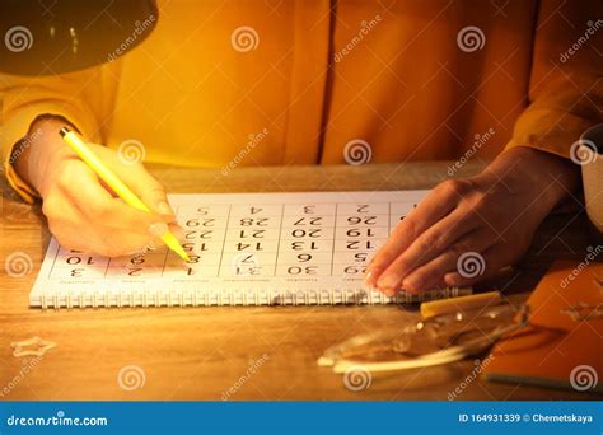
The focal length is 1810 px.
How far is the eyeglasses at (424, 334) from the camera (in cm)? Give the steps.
Endpoints: (319, 365), (526, 320)
True span ≈ 13.5 cm
Span in the image = √((526 - 319)² + (365 - 320)²) = 212 px
Depth = focal length × true span / span in the image = 1810 × 13.5 / 212 = 115.3 cm
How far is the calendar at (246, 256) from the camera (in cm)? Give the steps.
Endpoints: (29, 297), (464, 292)
True span ≈ 29.8 cm
Span in the image = √((464 - 29)² + (297 - 292)²) = 435 px
Depth = focal length × true span / span in the image = 1810 × 29.8 / 435 = 124.0 cm
